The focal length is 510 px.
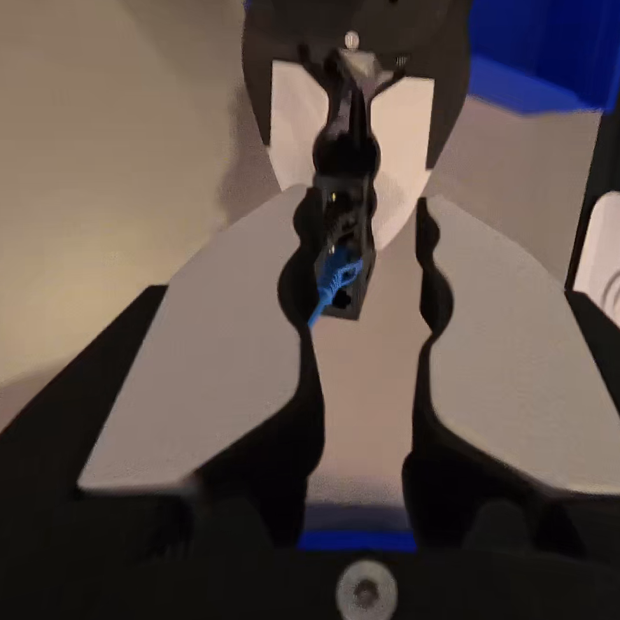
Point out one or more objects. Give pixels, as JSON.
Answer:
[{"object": "blue cord", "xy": [331, 279]}]

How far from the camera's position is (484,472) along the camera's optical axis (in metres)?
0.067

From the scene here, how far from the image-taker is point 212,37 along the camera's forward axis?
0.388 meters

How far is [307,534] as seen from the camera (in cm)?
48.0

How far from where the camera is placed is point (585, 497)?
0.202 feet

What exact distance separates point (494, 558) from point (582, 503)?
16 mm

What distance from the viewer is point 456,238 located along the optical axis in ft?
0.338

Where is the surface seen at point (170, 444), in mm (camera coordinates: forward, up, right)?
(71, -16, -17)

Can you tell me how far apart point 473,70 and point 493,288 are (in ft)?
1.107

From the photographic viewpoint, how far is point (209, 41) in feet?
1.275

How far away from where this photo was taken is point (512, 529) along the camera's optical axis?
59 mm

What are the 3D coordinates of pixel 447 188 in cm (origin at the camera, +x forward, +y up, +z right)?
(45.7, 11.6, 13.1)

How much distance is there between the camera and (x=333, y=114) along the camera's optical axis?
219mm
